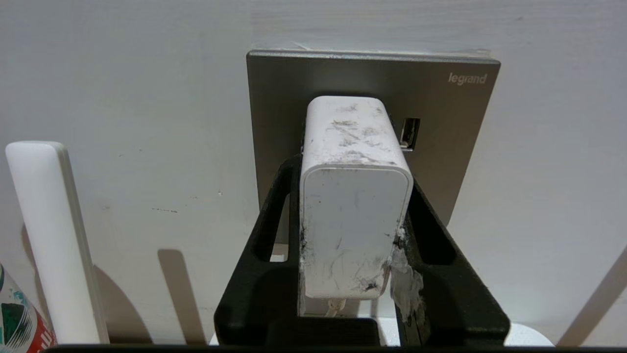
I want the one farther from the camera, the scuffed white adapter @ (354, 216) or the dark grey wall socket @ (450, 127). the dark grey wall socket
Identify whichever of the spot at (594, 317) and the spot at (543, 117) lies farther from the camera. the spot at (594, 317)
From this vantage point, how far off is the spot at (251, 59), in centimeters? 11.2 cm
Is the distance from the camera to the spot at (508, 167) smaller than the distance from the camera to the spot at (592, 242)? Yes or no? yes
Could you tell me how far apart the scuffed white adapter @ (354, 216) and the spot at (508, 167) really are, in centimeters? 9.2 cm
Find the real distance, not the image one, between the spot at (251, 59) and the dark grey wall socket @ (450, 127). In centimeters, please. 8.0 cm
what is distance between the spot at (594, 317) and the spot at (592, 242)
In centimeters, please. 6.6 cm
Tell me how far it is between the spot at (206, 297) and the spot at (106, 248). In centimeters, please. 6.2 cm
